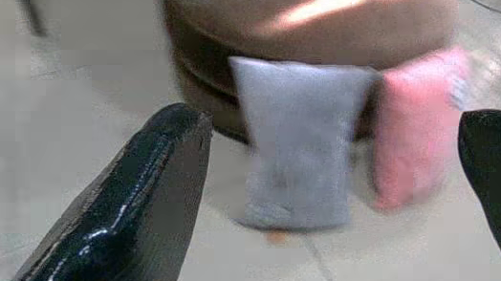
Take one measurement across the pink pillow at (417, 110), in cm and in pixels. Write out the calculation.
Real span: about 37.1 cm
Opposite edges: (400, 206), (428, 56)
Apparent span = sqrt((428 - 400)^2 + (206 - 56)^2) = 153 px
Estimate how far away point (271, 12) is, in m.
0.825
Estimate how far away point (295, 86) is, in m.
0.712
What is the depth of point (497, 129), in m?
0.086
